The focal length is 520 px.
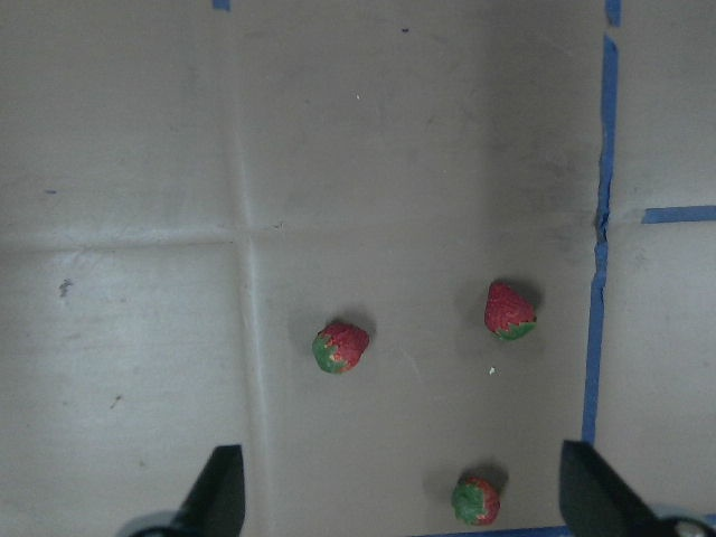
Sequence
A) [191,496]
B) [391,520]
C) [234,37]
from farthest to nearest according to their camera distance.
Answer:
[391,520] → [234,37] → [191,496]

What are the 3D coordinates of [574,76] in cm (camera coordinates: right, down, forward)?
(13.4, -12.1, 32.3)

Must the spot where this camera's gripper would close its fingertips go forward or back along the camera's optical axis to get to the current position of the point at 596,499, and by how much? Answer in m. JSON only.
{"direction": "back", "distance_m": 0.038}

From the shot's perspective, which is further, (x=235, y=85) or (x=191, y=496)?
(x=235, y=85)

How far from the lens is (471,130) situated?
32.7 centimetres

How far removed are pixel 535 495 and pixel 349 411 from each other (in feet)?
0.512

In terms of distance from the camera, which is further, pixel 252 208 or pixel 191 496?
pixel 252 208

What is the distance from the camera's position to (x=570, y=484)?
0.139 m

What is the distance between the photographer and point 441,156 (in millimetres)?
330

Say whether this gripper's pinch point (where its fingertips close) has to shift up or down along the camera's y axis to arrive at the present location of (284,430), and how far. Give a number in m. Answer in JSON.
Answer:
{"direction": "down", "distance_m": 0.055}

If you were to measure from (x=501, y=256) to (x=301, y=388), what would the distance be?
163 mm

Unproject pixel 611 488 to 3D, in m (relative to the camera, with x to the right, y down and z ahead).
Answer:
(0.057, 0.050, 0.118)

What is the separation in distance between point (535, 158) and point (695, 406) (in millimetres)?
221

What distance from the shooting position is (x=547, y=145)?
331 millimetres

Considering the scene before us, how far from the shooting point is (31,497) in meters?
0.367

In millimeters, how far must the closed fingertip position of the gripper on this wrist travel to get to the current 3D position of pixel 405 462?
231

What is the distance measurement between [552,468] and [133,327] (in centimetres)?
31.4

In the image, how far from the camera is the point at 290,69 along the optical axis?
31.4 cm

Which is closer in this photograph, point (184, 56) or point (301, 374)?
point (184, 56)

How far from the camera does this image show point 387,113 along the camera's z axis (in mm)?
322

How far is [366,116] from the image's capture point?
32.2 centimetres

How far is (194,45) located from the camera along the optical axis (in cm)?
30.8

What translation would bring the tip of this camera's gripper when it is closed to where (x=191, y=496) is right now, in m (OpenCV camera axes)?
(-0.051, -0.006, -0.042)

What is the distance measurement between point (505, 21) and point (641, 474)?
33.6cm

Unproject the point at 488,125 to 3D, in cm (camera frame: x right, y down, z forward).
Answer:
(8.1, -9.1, 32.7)

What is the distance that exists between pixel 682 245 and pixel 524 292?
4.40 inches

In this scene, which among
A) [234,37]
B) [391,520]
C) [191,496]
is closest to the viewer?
[191,496]
